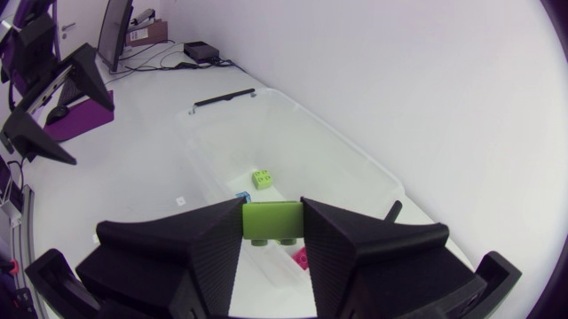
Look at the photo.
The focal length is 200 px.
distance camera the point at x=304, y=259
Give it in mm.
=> Estimated at 282 mm.
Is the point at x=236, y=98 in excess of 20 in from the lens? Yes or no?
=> No.
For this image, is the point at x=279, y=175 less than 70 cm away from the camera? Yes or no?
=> Yes.
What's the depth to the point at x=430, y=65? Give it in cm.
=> Close to 32.4 cm.
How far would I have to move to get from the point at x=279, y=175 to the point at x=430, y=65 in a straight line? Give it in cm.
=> About 42.2 cm apart.
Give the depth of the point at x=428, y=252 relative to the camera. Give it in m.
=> Approximately 0.036 m.
